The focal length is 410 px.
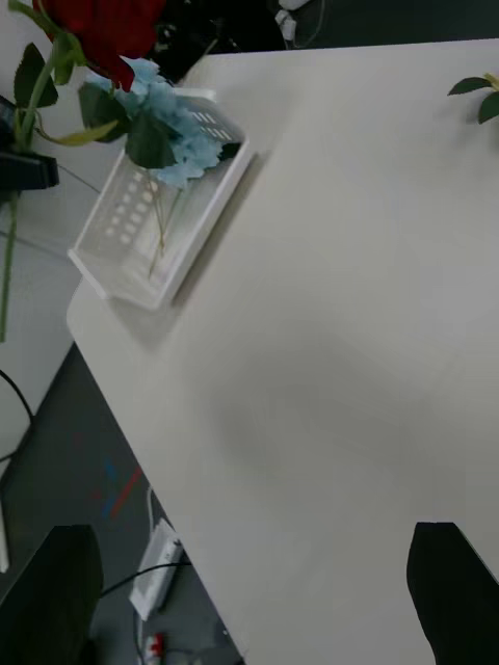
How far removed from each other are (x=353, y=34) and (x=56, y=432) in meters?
2.685

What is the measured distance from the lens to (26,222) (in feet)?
6.817

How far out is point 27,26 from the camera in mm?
1813

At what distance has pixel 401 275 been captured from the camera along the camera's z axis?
1.458ft

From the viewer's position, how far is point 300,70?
2.190 ft

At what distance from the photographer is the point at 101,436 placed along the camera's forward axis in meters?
2.224

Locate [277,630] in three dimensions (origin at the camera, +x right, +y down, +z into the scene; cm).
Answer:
(3.5, 31.3, 42.7)

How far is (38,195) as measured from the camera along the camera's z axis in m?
2.047

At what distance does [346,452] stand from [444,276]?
8.14 inches

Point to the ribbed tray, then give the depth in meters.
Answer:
(126, 239), 0.872 meters

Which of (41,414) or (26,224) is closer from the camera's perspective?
(26,224)

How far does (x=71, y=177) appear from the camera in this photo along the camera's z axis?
6.902 ft

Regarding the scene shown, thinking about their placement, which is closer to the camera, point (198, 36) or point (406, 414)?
point (406, 414)

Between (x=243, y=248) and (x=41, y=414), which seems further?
(x=41, y=414)

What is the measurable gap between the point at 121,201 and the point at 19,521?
259.9 centimetres

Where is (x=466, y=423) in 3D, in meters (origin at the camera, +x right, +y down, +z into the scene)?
(0.198, 0.080, 0.362)

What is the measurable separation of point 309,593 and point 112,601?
1.763m

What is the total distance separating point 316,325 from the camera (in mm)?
503
